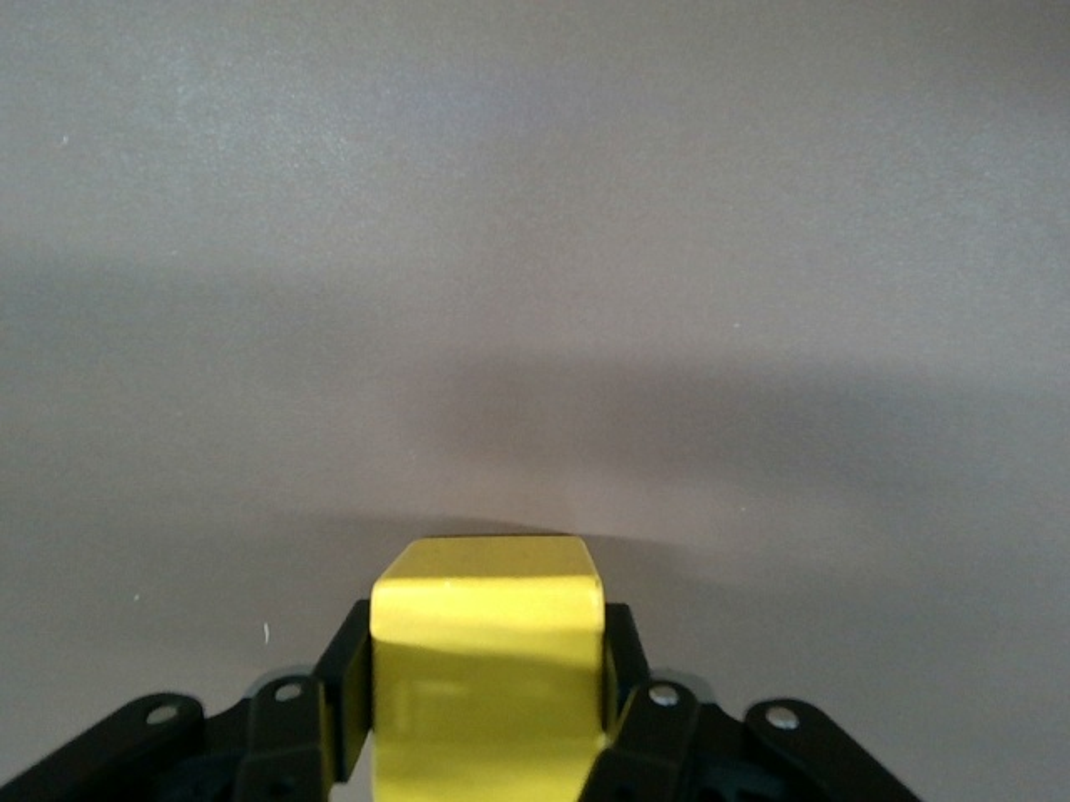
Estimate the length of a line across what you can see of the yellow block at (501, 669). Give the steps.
Physical size ≈ 4.7 cm
Endpoints: (373, 669), (601, 669)
Size in pixels = 601 - 373 = 228 px
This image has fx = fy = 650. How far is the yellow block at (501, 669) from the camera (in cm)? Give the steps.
Depth = focal length * physical size / size in pixels = 650 * 4.7 / 228 = 13.4 cm
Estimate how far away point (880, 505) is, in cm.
18.0
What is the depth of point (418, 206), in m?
0.165
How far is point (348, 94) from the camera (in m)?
0.160
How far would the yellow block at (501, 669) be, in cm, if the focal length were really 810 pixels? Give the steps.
Depth = focal length * physical size / size in pixels = 810 * 4.7 / 228 = 16.7 cm
